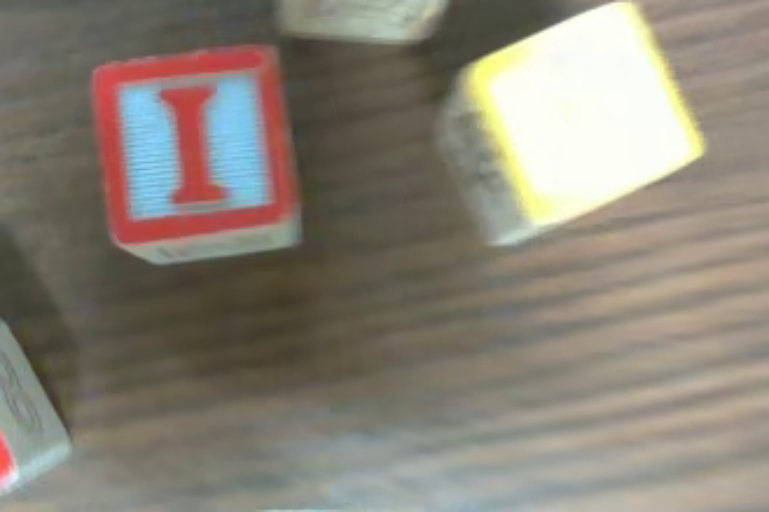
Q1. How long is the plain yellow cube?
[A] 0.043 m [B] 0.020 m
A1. [A] 0.043 m

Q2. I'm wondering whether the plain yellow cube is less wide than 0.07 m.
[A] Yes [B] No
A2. [A] Yes

